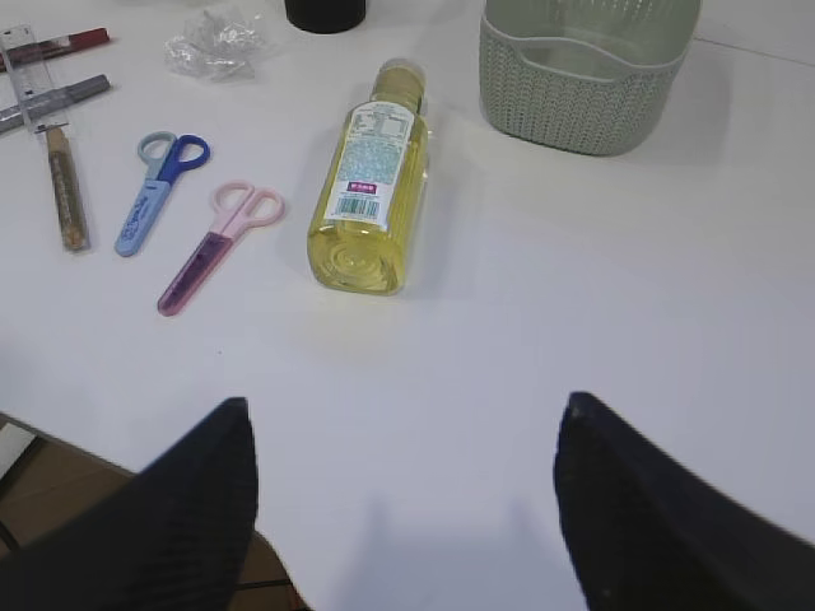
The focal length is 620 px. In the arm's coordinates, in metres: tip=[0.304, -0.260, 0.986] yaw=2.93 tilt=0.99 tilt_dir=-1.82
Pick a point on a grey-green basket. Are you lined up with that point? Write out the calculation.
Grey-green basket: at (586, 57)
Where the gripper would land, going straight down: (371, 577)
Gap right in the image ≈ 0.141 m
Gap up in the image ≈ 0.313 m
Image right, in the arm's axes = (cos(yaw), sin(yaw)) = (cos(2.93), sin(2.93)) = (-0.978, 0.210)
Image up, in the arm's axes = (-sin(yaw), cos(yaw)) = (-0.210, -0.978)
Move = gap right * image right + gap up * image up = 0.141 * (-0.978, 0.210) + 0.313 * (-0.210, -0.978) = (-0.204, -0.277) m
Target = tip + move = (0.304, -0.260) + (-0.204, -0.277) = (0.100, -0.537) m
Length of the move = sqrt((-0.204)^2 + (-0.277)^2) = 0.344 m
Lined up (within 0.02 m)? 0.344 >= 0.02, so no
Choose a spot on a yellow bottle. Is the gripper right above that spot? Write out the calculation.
Yellow bottle: at (367, 178)
Where the gripper would land, going straight down: (371, 577)
Gap right in the image ≈ -0.006 m
Gap up in the image ≈ 0.223 m
Image right, in the arm's axes = (cos(yaw), sin(yaw)) = (cos(2.93), sin(2.93)) = (-0.978, 0.210)
Image up, in the arm's axes = (-sin(yaw), cos(yaw)) = (-0.210, -0.978)
Move = gap right * image right + gap up * image up = -0.006 * (-0.978, 0.210) + 0.223 * (-0.210, -0.978) = (-0.041, -0.219) m
Target = tip + move = (0.304, -0.260) + (-0.041, -0.219) = (0.263, -0.479) m
Length of the move = sqrt((-0.041)^2 + (-0.219)^2) = 0.223 m
Lined up (within 0.02 m)? 0.223 >= 0.02, so no
